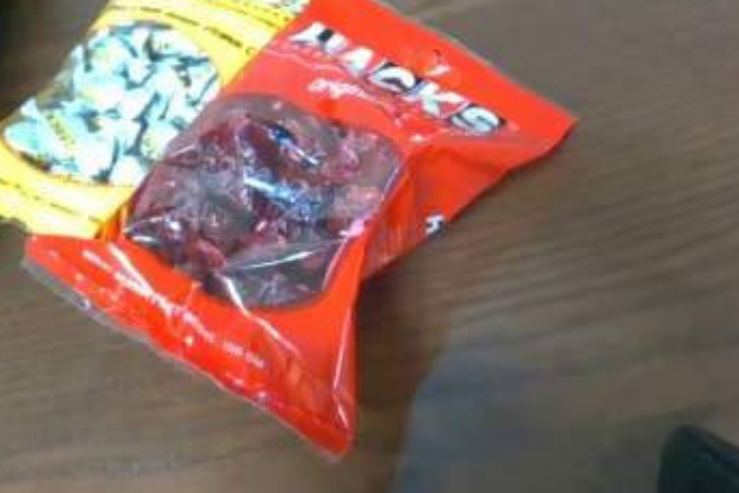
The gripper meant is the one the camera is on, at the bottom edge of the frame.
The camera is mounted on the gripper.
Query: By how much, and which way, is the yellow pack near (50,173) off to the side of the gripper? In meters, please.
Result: left 0.094 m
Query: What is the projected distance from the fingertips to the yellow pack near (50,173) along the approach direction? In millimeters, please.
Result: 168 mm
